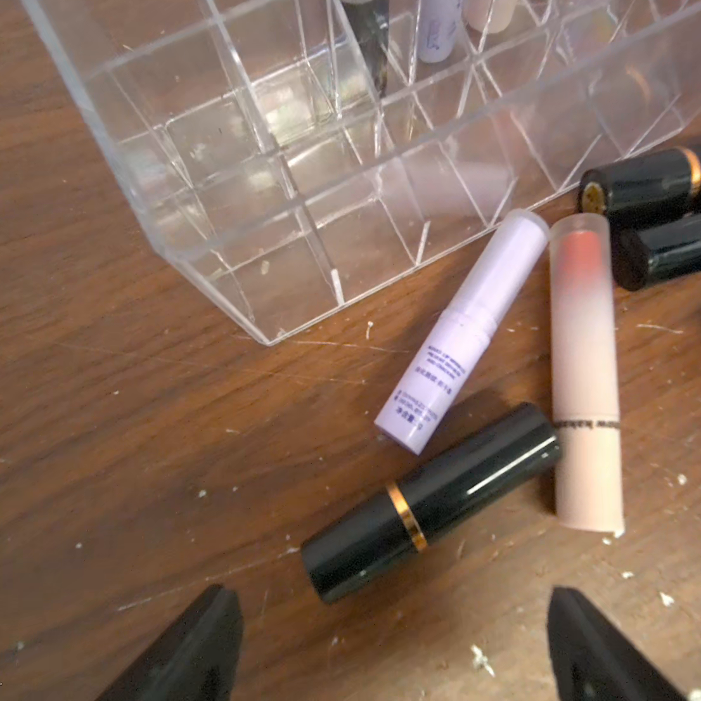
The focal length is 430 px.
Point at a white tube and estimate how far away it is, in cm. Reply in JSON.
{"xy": [457, 340], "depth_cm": 13.3}
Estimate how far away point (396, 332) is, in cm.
15.0
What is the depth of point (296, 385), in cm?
14.6
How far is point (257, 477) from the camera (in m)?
0.140
